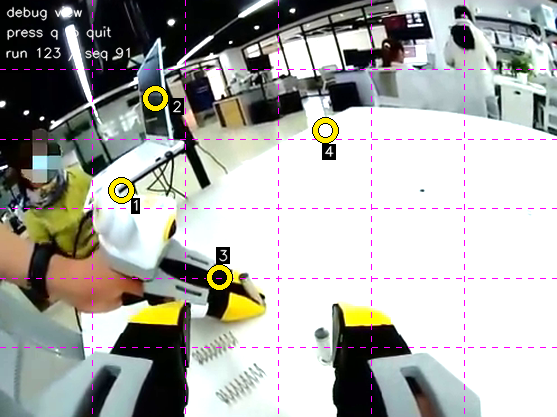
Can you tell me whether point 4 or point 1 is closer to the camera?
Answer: point 1
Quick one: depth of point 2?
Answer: roughly 458 millimeters
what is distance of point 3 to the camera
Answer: roughly 250 millimeters
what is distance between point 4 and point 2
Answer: roughly 555 millimeters
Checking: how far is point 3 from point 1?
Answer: roughly 326 millimeters
